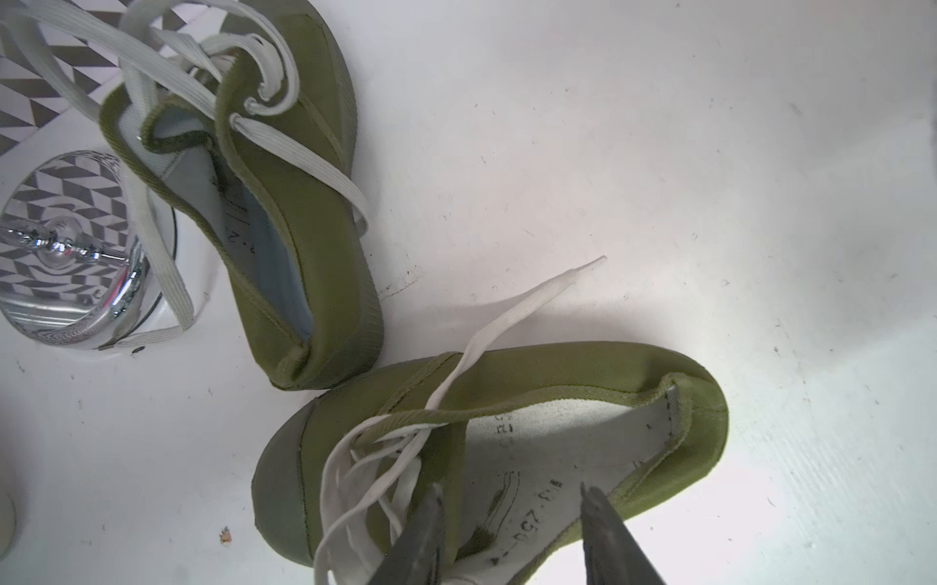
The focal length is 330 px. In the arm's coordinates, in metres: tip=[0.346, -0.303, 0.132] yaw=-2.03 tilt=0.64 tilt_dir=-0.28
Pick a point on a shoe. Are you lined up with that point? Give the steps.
Shoe: at (505, 425)
Where the gripper would land, going straight down: (508, 421)
Offset right in the image ≈ -0.001 m
Offset up in the image ≈ -0.003 m
Image right, in the arm's axes = (cos(yaw), sin(yaw)) = (cos(-2.03), sin(-2.03)) = (-0.443, -0.896)
Image up, in the arm's axes = (-sin(yaw), cos(yaw)) = (0.896, -0.443)
Move = offset right · image right + offset up · image up = -0.001 · (-0.443, -0.896) + (-0.003) · (0.896, -0.443) = (-0.002, 0.002) m
New position = tip + move = (0.346, -0.303) + (-0.002, 0.002) = (0.344, -0.301) m
Length of the move = √((-0.002)² + 0.002²) = 0.003 m
Lined up (within 0.02 m)? 0.003 < 0.02, so yes
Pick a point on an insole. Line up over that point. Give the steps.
Insole: at (538, 449)
Where the gripper would land, going straight down: (508, 421)
Offset right in the image ≈ 0.018 m
Offset up in the image ≈ -0.016 m
Image right, in the arm's axes = (cos(yaw), sin(yaw)) = (cos(-2.03), sin(-2.03)) = (-0.443, -0.896)
Image up, in the arm's axes = (-sin(yaw), cos(yaw)) = (0.896, -0.443)
Move = offset right · image right + offset up · image up = 0.018 · (-0.443, -0.896) + (-0.016) · (0.896, -0.443) = (-0.022, -0.009) m
New position = tip + move = (0.346, -0.303) + (-0.022, -0.009) = (0.324, -0.312) m
Length of the move = √((-0.022)² + (-0.009)²) = 0.024 m
Lined up before moving (within 0.02 m)? 0.024 ≥ 0.02, so no
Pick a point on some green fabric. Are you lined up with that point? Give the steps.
Green fabric: at (626, 374)
Where the gripper would land, going straight down: (508, 421)
Offset right in the image ≈ 0.060 m
Offset up in the image ≈ 0.027 m
Image right, in the arm's axes = (cos(yaw), sin(yaw)) = (cos(-2.03), sin(-2.03)) = (-0.443, -0.896)
Image up, in the arm's axes = (-sin(yaw), cos(yaw)) = (0.896, -0.443)
Move = offset right · image right + offset up · image up = 0.060 · (-0.443, -0.896) + 0.027 · (0.896, -0.443) = (-0.002, -0.066) m
New position = tip + move = (0.346, -0.303) + (-0.002, -0.066) = (0.344, -0.369) m
Length of the move = √((-0.002)² + (-0.066)²) = 0.066 m
Lined up (within 0.02 m)? 0.066 ≥ 0.02, so no
